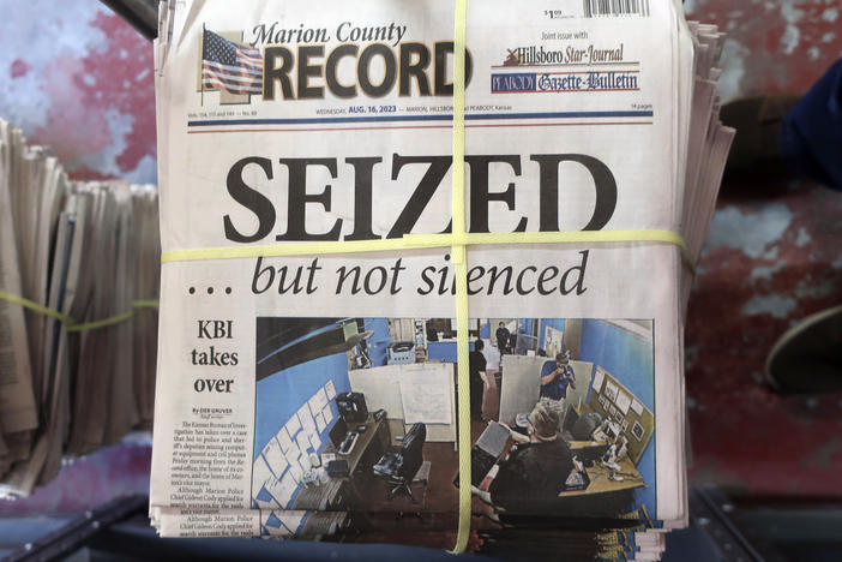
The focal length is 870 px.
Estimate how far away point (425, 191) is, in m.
0.51
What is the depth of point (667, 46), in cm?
49.6
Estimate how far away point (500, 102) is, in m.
0.50
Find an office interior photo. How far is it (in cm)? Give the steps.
Location: (403, 418)
Edges: (256, 429), (651, 411)
Span in pixels = √((651 - 256)² + (429 - 411)²) = 395 px
Real span ≈ 23.0 cm
Depth = focal length × real span / span in pixels = 870 × 23.0 / 395 = 50.7 cm
